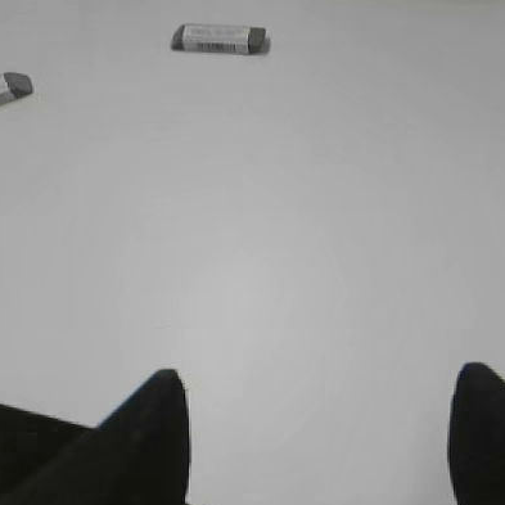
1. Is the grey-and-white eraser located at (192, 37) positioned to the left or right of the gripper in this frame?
left
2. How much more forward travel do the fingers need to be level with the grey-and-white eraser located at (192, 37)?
349 mm
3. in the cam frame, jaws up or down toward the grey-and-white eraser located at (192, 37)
up
